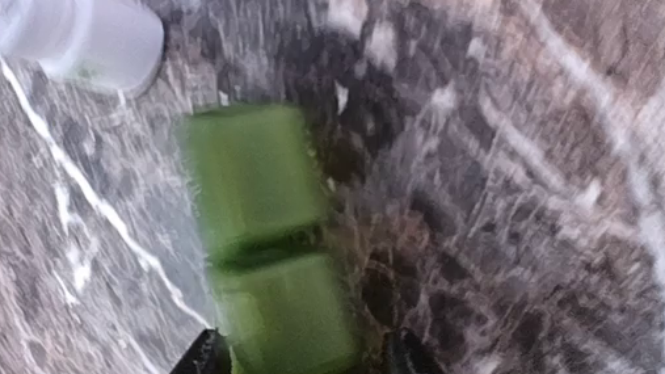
Q: How much space is there between your fingertips and the white cap?
A: 10.5 cm.
